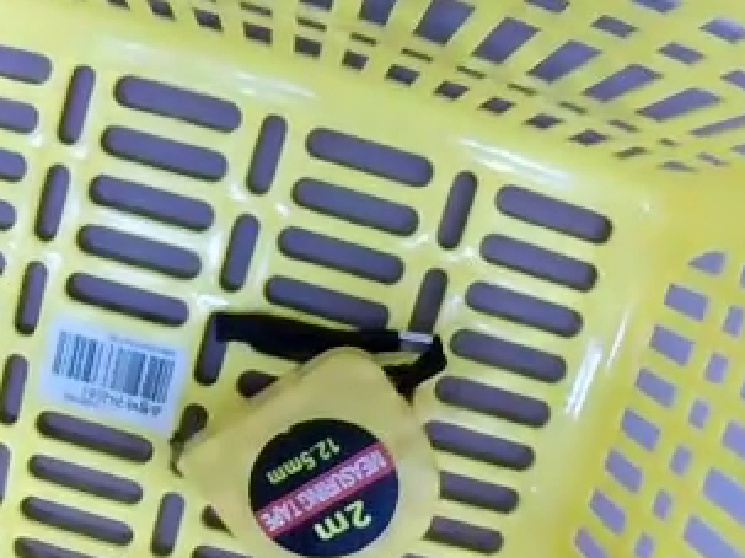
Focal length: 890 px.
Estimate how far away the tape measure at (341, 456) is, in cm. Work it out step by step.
Real size ≈ 6.6 cm
Edge pixels: (190, 437), (436, 469)
Size in pixels = √((436 − 190)² + (469 − 437)²) = 248 px
Depth = focal length × real size / size in pixels = 890 × 6.6 / 248 = 23.7 cm
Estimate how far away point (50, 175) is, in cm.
23.6
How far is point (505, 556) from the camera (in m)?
0.26
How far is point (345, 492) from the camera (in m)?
0.23
